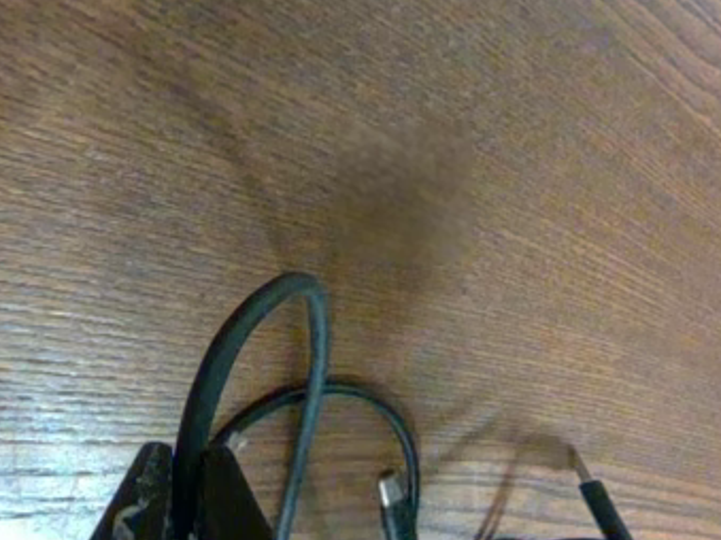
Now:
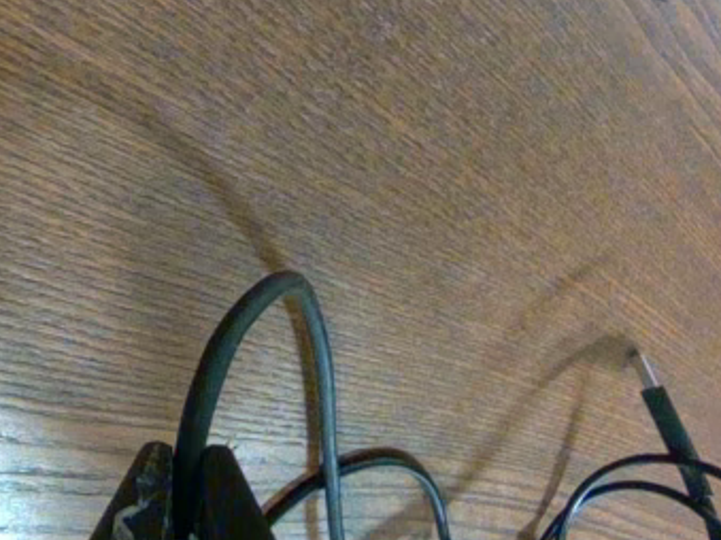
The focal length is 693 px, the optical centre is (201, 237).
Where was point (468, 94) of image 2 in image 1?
[347, 41]
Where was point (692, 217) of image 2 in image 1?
[647, 154]
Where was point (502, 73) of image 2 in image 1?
[385, 14]
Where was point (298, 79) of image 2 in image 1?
[130, 43]
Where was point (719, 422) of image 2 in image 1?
[718, 369]
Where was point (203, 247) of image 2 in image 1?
[48, 240]
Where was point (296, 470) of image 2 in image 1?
hidden
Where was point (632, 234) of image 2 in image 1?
[578, 179]
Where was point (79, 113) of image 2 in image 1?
out of view
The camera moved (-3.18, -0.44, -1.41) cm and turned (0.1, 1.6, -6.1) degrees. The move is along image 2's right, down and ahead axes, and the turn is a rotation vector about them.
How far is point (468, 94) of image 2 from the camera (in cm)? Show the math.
Match in image 1: (347, 41)
Lens distortion: small
Corrected for the turn = (347, 41) rotated by (-0.1, -1.6, 6.1) degrees = (347, 59)
Disparity in x = 347 - 468 = -121 px
Pixels from centre = 347 - 201 = 146 px
Depth = (focal length * move right - pixels from centre * move ahead) / disparity = (693 * (-3.18) - 146 * (-1.41)) / (-121) = (-2203.74 - (-205.86)) / (-121) = -1997.88 / (-121) = 16.5 cm
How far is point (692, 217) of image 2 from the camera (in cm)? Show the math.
Match in image 1: (647, 154)
Lens distortion: small
Corrected for the turn = (647, 154) rotated by (-0.1, -1.6, 6.1) degrees = (626, 203)
Disparity in x = 626 - 692 = -66 px
Pixels from centre = 626 - 201 = 425 px
Depth = (focal length * move right - pixels from centre * move ahead) / disparity = (693 * (-3.18) - 425 * (-1.41)) / (-66) = (-2203.74 - (-599.25)) / (-66) = -1604.49 / (-66) = 24.3 cm
